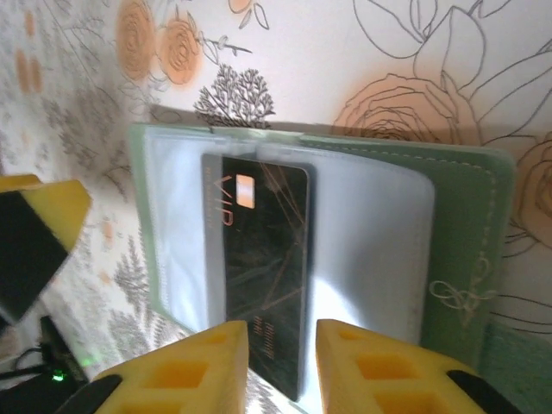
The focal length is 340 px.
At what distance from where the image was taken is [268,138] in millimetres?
116

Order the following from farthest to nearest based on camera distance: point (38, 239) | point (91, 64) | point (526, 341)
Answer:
point (91, 64) > point (38, 239) > point (526, 341)

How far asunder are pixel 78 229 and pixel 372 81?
150 millimetres

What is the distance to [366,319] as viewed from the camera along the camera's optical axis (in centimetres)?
10.0

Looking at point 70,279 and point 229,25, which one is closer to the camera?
point 229,25

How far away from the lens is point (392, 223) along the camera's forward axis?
3.50 inches

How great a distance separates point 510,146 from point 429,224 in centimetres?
2.4

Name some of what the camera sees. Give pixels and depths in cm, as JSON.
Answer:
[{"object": "open card holder", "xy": [461, 250], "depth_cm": 8.1}]

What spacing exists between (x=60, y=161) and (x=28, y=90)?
0.089 meters

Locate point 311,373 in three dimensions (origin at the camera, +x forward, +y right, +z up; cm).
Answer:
(12.0, 1.2, -6.0)

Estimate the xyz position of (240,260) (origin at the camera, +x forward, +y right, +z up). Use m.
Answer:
(0.131, -0.015, -0.021)

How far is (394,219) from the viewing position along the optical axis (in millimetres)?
88

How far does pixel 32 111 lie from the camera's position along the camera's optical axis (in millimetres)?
307

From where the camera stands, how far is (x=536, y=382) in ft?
0.256

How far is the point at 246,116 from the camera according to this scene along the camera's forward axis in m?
0.126

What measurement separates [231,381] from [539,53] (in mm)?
91

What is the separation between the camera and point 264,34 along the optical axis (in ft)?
0.371

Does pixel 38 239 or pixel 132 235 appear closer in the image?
pixel 38 239
